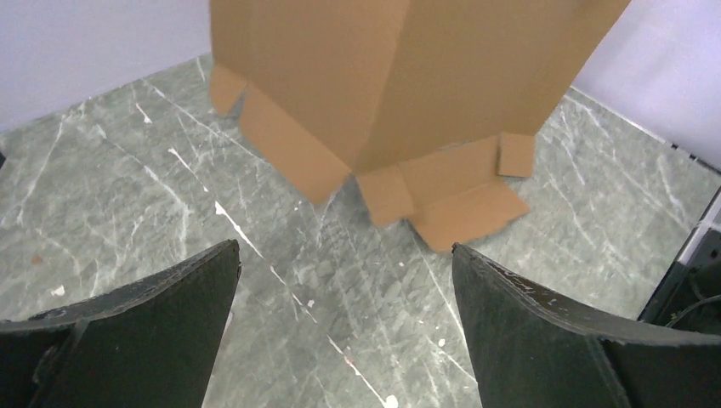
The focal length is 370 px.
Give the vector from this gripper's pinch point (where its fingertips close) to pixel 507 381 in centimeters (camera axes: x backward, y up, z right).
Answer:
(5.6, -2.7, 4.4)

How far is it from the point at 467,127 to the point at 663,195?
33.0 cm

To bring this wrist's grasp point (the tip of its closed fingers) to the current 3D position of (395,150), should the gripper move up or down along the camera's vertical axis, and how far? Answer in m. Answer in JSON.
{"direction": "up", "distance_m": 0.077}

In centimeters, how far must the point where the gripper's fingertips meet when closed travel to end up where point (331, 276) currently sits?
26.9

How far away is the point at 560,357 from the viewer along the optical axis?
6.9 cm

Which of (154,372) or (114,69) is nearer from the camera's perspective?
(154,372)

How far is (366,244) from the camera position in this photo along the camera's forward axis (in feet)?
1.427

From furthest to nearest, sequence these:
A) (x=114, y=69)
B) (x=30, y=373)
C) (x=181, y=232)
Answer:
(x=114, y=69), (x=181, y=232), (x=30, y=373)

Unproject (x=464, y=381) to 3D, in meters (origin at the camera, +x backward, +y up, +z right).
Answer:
(-0.361, -0.173, 0.104)

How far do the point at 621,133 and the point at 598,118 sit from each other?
0.042 meters

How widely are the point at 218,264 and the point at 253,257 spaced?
0.976 feet

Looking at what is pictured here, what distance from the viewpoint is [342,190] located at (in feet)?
1.563

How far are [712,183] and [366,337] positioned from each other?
57.1cm

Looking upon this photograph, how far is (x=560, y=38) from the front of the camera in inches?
15.61

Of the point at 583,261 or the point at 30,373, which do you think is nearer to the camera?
the point at 30,373

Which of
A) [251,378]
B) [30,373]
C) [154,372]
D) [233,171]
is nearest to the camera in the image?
[30,373]

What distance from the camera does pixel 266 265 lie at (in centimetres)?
41.0

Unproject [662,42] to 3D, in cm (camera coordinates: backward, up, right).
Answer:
(-56.8, 25.6, 47.4)

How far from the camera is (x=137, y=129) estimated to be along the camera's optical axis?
0.504 m

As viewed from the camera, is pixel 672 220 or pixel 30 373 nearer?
pixel 30 373

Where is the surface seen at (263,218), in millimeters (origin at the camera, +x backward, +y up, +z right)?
(-444, -14, -116)

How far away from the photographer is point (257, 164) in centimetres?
48.9

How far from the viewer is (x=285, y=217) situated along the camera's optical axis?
447 mm

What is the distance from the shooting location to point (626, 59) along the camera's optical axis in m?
0.614

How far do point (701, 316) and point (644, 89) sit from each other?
0.402 m

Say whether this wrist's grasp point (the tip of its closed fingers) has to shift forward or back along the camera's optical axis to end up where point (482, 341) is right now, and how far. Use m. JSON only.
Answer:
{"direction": "back", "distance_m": 0.038}

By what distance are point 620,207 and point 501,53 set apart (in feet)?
0.986
